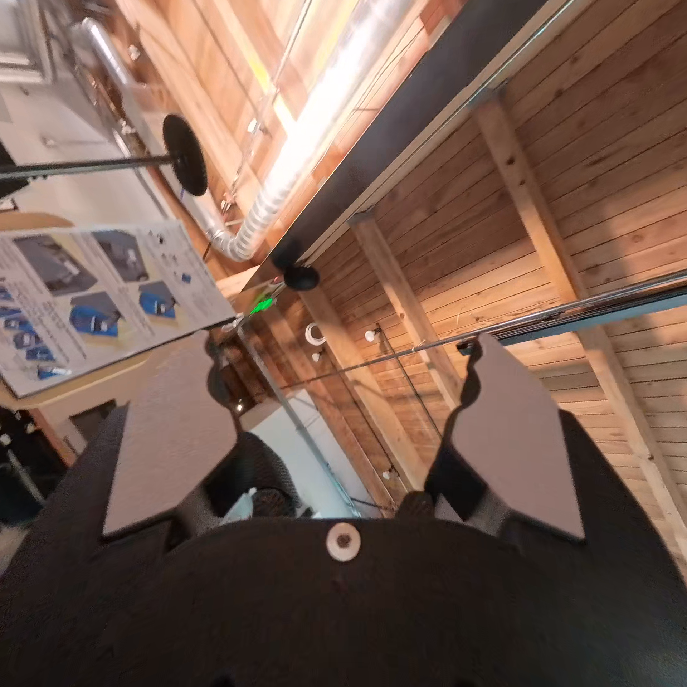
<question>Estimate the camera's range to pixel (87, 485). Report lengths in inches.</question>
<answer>It's 2.4 inches away.</answer>
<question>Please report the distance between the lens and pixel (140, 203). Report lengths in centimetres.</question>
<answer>About 451.7 centimetres.</answer>
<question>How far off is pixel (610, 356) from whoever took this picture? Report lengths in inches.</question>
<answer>I'd estimate 76.8 inches.</answer>
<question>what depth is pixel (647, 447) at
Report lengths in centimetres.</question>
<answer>It's about 195.2 centimetres away.</answer>
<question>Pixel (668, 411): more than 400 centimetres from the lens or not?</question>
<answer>no</answer>
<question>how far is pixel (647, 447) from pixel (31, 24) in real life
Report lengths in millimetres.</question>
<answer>Roughly 7615 millimetres.</answer>
